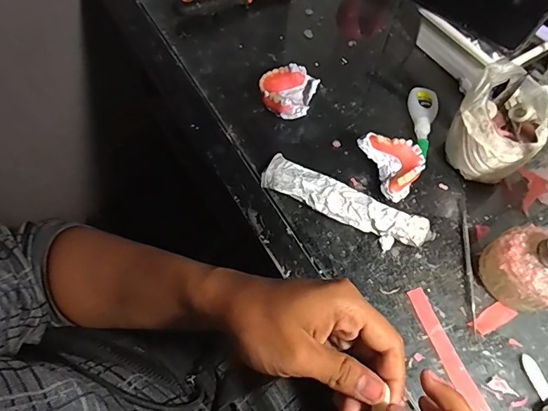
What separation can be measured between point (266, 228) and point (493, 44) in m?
0.338

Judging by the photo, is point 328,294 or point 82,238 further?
point 82,238

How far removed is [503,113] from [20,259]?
479mm

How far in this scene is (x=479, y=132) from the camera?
420mm

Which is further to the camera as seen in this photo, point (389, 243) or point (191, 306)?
point (389, 243)

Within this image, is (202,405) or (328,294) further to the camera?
(202,405)

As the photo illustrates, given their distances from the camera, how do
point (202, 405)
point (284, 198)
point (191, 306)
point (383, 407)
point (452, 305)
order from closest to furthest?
point (383, 407), point (191, 306), point (202, 405), point (452, 305), point (284, 198)

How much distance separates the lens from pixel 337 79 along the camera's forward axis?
0.528 m

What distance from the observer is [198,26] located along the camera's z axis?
1.820 ft

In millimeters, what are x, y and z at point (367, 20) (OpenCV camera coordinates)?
(146, -289, 660)

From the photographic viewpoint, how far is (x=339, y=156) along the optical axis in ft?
1.553

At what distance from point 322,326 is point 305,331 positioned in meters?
0.012

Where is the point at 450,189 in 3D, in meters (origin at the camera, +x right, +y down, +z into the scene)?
(0.192, -0.017, 0.462)

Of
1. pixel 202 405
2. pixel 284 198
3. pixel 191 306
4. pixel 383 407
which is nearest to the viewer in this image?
pixel 383 407

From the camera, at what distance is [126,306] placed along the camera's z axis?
1.116ft

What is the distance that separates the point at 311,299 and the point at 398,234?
0.170 meters

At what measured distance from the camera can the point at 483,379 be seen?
0.367 metres

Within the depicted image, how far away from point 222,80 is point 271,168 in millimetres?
149

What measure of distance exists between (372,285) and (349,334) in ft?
0.435

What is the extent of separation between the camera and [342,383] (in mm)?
275

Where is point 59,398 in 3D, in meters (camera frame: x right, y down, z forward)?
(-0.135, 0.121, 0.266)

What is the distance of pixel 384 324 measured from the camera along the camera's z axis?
27.7 cm

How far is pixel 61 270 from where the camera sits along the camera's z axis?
0.366 metres
